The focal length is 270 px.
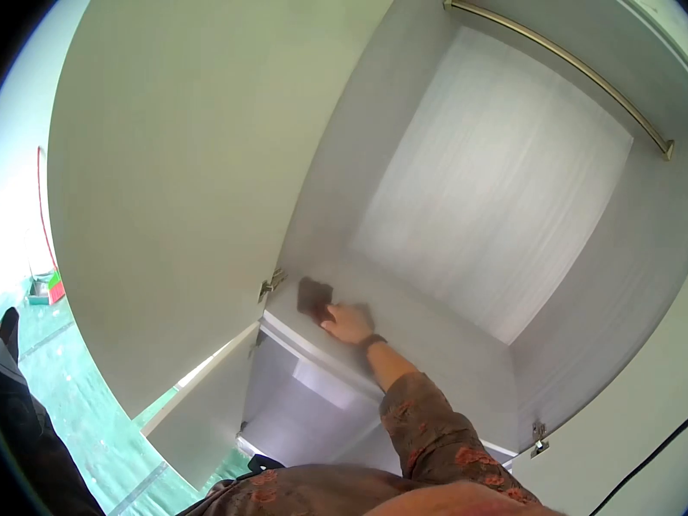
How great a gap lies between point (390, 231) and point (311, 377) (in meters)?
1.080

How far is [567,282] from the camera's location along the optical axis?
29.27 inches

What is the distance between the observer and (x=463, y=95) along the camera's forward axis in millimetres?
726

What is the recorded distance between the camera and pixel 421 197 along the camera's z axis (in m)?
0.896

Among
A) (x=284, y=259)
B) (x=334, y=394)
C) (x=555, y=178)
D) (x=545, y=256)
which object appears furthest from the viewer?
(x=334, y=394)

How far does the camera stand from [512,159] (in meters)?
0.724

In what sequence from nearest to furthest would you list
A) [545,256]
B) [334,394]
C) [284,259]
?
[545,256]
[284,259]
[334,394]

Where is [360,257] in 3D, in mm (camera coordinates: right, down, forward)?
(64, -3, 1030)

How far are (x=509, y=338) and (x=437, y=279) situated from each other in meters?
0.410

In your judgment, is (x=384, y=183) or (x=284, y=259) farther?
(x=284, y=259)

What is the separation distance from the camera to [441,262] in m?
0.934

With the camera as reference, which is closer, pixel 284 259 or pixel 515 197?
pixel 515 197

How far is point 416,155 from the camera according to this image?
2.836 ft

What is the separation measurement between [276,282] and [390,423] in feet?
1.249

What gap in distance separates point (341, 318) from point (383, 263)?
1.443ft

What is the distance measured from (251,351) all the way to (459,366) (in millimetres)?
858

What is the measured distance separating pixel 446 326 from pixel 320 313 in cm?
59.3

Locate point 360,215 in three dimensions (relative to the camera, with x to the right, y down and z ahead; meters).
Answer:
(0.061, -0.161, 1.005)

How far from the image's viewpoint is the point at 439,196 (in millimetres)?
870

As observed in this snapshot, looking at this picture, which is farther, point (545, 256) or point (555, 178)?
point (545, 256)

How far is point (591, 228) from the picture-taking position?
0.658 metres

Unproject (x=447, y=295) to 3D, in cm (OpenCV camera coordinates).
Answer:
(39.8, 14.7, 96.5)

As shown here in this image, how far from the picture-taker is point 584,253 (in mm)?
688
